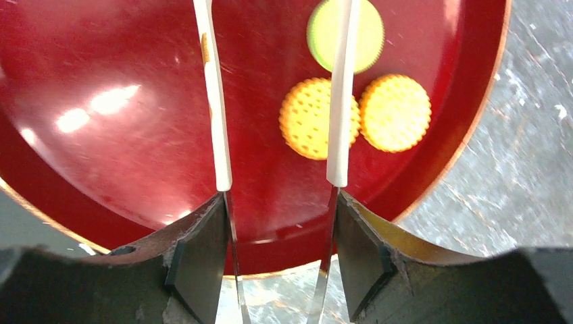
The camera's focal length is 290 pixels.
**how much do we shift the wrist sideways to center the fingers on the red tray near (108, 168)**
Left by 3.9 inches.

**how far forward along the approach axis is the red tray relative to the finger tips**
0.8 inches.

